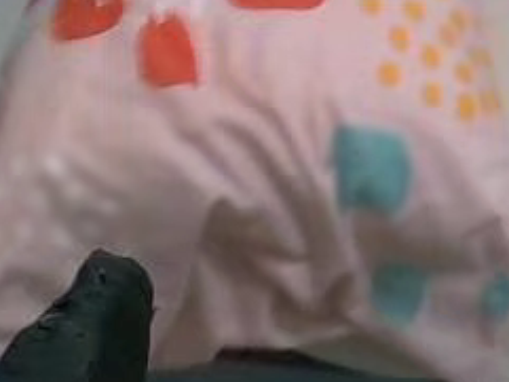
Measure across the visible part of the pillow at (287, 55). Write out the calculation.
Actual size ≈ 29.3 cm
Edges: (21, 33), (490, 72)
Apparent size = sqrt((490 - 21)^2 + (72 - 33)^2) = 471 px
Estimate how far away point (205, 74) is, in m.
0.482
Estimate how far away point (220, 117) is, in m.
0.474
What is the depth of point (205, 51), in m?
0.488
